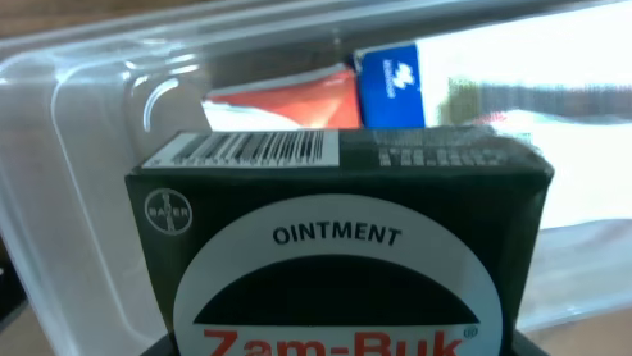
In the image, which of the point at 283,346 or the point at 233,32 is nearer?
the point at 283,346

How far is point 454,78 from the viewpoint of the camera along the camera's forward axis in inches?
7.81

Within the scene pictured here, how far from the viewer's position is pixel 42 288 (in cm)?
23.9

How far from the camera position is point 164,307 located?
6.8cm

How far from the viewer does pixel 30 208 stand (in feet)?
0.75

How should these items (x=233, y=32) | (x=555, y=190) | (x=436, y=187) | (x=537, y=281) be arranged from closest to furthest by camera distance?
(x=436, y=187)
(x=555, y=190)
(x=233, y=32)
(x=537, y=281)

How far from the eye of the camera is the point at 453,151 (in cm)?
6.7

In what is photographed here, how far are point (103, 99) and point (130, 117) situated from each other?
0.050 feet

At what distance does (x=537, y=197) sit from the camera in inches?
2.37

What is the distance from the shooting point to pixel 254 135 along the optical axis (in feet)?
0.26

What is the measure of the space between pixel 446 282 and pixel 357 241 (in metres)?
0.02

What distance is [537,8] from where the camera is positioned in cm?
22.7

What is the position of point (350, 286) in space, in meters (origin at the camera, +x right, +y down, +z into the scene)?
(0.005, 0.017, 0.064)

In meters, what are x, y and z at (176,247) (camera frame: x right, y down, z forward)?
(-0.021, 0.011, 0.064)

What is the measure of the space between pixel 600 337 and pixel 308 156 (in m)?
0.32

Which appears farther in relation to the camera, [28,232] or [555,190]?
[28,232]

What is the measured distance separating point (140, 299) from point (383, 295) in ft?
0.72

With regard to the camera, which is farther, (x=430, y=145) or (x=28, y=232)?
(x=28, y=232)

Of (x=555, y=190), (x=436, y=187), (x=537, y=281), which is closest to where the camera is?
(x=436, y=187)

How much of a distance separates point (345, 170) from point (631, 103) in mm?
219

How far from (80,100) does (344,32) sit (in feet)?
0.46

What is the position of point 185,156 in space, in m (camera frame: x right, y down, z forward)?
(-0.021, -0.003, 0.067)

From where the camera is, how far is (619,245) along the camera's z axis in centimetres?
26.4
